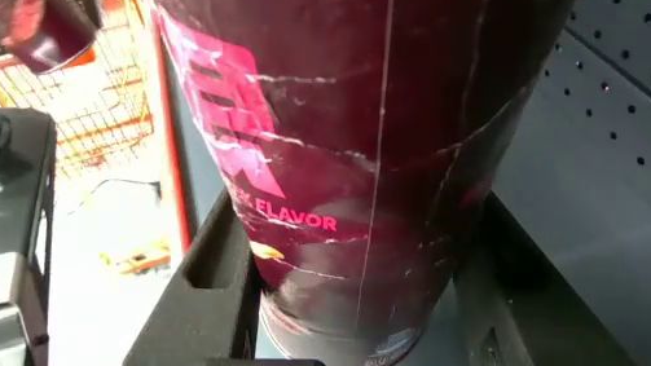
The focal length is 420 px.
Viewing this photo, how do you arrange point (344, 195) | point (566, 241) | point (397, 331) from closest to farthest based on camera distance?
point (344, 195)
point (397, 331)
point (566, 241)

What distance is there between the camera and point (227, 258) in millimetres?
92

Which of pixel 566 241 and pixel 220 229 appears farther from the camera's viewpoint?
pixel 566 241

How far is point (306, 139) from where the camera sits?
0.055 meters

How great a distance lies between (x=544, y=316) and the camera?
0.078 metres

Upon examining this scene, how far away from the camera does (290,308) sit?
0.098 metres

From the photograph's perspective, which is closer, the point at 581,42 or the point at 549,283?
the point at 549,283

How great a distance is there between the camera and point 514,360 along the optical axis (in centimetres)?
7.6

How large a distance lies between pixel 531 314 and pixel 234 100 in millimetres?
65

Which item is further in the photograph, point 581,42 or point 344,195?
point 581,42

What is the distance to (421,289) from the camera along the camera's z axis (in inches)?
3.50

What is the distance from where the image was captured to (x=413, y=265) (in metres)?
0.080

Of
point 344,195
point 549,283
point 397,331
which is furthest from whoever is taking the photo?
point 397,331

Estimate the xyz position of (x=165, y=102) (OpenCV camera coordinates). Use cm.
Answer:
(-13.7, -6.9, 36.5)

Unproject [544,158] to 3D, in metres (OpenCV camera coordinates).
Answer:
(0.166, -0.019, 0.321)

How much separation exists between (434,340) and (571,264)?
0.106 meters

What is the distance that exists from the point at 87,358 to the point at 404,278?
126.2cm

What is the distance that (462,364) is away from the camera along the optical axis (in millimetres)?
236

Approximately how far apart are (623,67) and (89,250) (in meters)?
1.377

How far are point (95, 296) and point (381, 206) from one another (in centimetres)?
133.3

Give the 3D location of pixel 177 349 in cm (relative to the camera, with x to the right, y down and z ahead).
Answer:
(-2.5, 2.8, 7.3)

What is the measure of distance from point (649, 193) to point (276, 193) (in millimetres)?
302

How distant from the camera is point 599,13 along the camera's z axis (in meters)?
0.277
